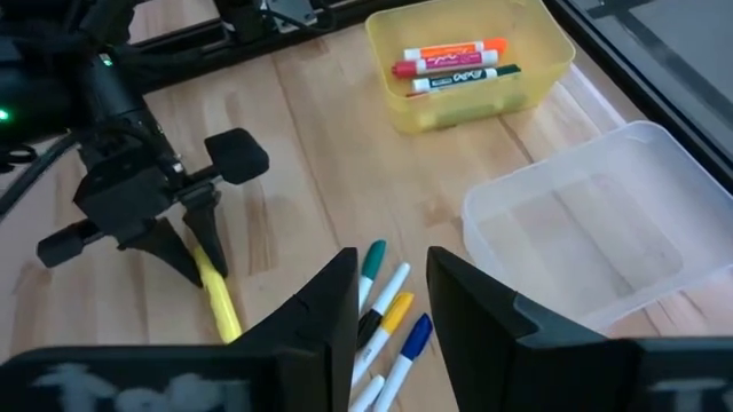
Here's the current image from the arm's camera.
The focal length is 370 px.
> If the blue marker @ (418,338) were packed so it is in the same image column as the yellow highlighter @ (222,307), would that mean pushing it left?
yes
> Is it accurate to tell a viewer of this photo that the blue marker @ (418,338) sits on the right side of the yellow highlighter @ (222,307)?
yes
